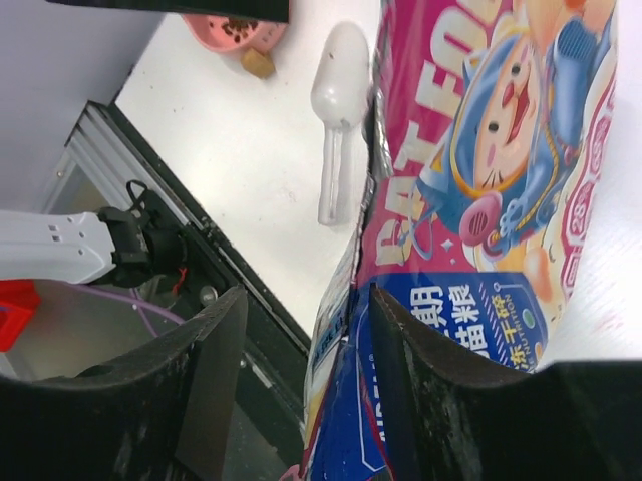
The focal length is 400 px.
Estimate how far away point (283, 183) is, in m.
0.49
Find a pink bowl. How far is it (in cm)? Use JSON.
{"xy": [219, 34], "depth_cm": 49.4}
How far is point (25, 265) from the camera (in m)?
0.34
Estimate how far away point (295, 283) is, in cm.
49.2
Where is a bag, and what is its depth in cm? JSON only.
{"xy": [494, 92], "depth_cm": 17.6}
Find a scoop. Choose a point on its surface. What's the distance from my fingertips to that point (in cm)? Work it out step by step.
Where the fingertips would meet: at (307, 294), depth ≈ 14.9 cm
Scoop: at (342, 82), depth ≈ 42.2 cm
Forward = object depth − fingertip depth = 42.2 − 14.9 = 27.3 cm
Right of the fingertips ≈ 2.6 cm
Down from the fingertips ≈ -19.2 cm
Total distance = √(forward² + right² + down²) = √(27.3² + 2.6² + (-19.2)²) = 33.5 cm
